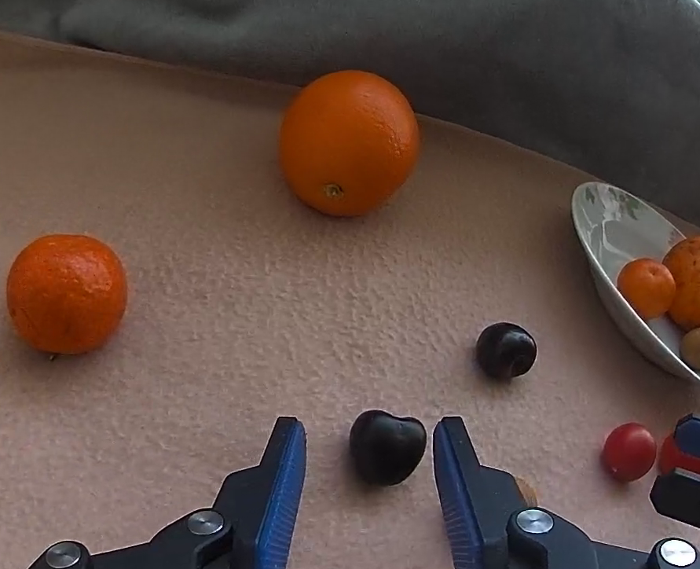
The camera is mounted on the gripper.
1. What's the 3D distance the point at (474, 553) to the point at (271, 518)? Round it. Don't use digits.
four centimetres
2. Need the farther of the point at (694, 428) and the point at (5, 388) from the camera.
the point at (694, 428)
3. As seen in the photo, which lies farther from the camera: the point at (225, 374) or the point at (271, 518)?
the point at (225, 374)
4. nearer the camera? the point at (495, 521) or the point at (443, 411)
the point at (495, 521)
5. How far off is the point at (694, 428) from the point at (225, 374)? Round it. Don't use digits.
nineteen centimetres
